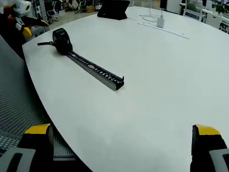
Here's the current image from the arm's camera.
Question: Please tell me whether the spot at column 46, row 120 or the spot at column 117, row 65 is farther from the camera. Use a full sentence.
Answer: Given the spot at column 46, row 120 and the spot at column 117, row 65, the farther one from the lens is the spot at column 117, row 65.

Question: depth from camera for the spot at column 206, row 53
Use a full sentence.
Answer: The scene depth at the spot at column 206, row 53 is 13.8 inches.

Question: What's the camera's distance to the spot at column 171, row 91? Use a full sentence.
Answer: From the lens, the spot at column 171, row 91 is about 9.5 inches away.

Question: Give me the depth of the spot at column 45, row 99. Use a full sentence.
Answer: Seen from the camera, the spot at column 45, row 99 lies at a depth of 9.5 inches.

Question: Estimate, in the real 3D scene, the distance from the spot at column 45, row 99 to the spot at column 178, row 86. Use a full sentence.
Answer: The distance from the spot at column 45, row 99 to the spot at column 178, row 86 is 12.4 inches.

